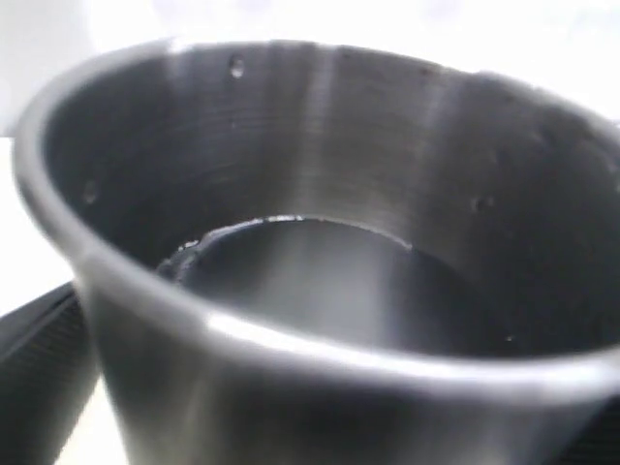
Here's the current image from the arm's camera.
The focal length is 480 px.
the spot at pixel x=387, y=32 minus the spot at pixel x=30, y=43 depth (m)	0.078
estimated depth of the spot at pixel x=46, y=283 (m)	0.235
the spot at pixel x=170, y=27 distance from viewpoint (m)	0.345
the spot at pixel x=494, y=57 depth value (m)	0.447
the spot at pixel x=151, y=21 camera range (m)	0.339
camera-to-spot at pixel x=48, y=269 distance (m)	0.244
